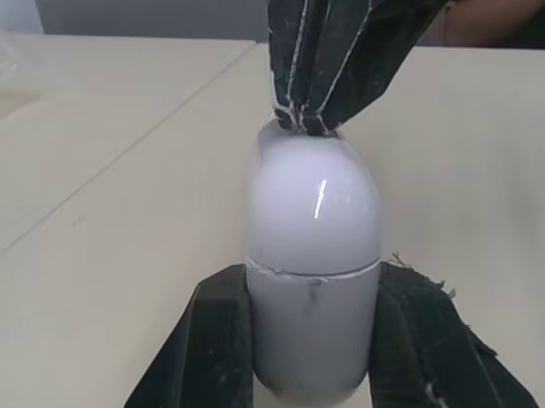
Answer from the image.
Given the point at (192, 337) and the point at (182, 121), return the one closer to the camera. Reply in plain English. Between the point at (192, 337) and the point at (182, 121), the one that comes first in depth is the point at (192, 337).
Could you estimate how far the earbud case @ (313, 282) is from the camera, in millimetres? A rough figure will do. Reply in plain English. In camera coordinates, the earbud case @ (313, 282) has a depth of 73mm.
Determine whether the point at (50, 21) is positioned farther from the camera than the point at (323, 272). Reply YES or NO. YES
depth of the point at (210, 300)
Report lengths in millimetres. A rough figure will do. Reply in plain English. The distance from the camera to the point at (210, 300) is 76mm.
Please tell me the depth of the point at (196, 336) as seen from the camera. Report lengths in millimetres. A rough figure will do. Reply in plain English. The distance between the camera and the point at (196, 336) comes out to 69mm.
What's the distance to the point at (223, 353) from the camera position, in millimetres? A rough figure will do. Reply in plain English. Along the camera's viewing axis, the point at (223, 353) is 67mm out.
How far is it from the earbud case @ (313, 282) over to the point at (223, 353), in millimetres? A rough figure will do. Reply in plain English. The Euclidean distance from the earbud case @ (313, 282) to the point at (223, 353) measures 16mm.
